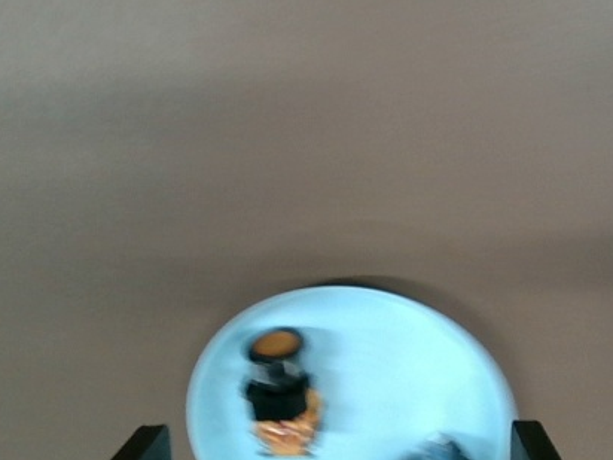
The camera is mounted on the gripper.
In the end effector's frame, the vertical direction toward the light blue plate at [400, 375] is down.
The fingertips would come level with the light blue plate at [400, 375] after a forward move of 16.8 cm.
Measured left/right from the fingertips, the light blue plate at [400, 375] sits 2.2 cm right.
